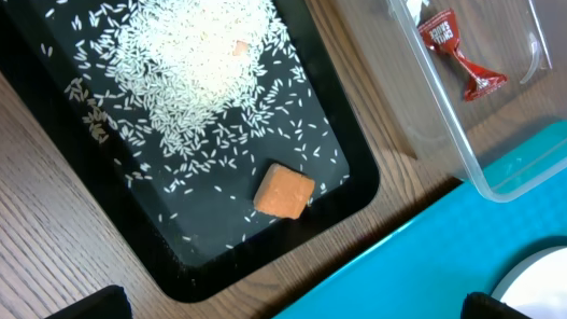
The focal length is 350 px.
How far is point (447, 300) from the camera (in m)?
0.359
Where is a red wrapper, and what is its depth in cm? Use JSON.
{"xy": [439, 30], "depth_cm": 27.8}
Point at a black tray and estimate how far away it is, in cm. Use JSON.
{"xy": [200, 251], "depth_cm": 29.3}
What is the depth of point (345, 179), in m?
0.307
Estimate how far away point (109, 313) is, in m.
0.085
